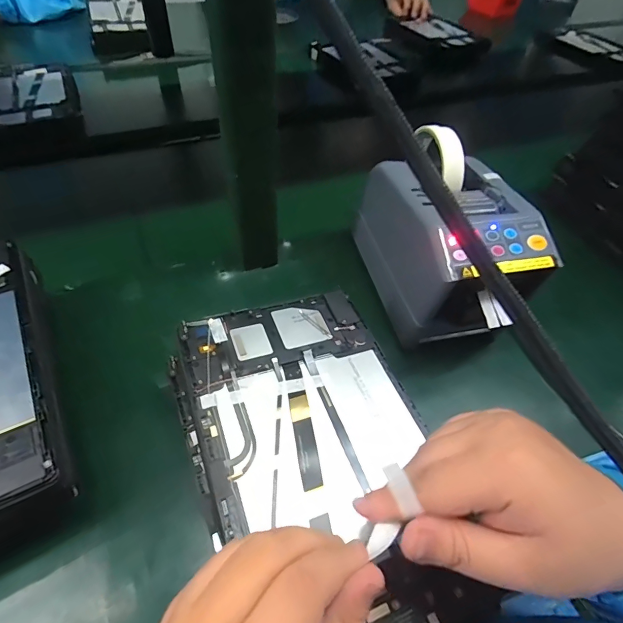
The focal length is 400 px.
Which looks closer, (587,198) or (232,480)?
(232,480)

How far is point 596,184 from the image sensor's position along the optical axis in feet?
1.68

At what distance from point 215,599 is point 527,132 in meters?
1.53

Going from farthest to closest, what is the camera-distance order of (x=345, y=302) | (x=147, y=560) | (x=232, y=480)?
(x=345, y=302) → (x=147, y=560) → (x=232, y=480)

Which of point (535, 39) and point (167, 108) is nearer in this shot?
point (167, 108)

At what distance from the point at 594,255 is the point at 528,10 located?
1.12 meters

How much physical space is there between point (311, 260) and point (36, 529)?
0.35 m

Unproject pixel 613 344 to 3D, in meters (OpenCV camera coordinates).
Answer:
(0.341, 0.038, 0.453)

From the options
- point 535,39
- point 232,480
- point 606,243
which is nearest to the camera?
point 232,480

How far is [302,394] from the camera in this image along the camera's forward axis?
0.29 meters

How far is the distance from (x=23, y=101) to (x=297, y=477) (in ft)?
2.53

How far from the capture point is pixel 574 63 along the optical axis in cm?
112.8

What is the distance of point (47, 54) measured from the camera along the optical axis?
993mm

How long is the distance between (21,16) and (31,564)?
3.873ft

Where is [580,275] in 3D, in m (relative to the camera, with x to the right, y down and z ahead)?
(0.331, -0.044, 0.493)

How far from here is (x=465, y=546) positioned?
164 millimetres

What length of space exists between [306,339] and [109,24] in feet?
3.15

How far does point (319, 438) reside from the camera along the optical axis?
0.877 ft

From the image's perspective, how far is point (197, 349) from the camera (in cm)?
29.7

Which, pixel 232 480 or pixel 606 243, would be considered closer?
pixel 232 480

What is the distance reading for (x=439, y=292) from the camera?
0.32 metres

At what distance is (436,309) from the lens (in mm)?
337

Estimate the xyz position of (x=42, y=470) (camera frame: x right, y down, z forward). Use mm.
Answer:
(-164, 97, 245)
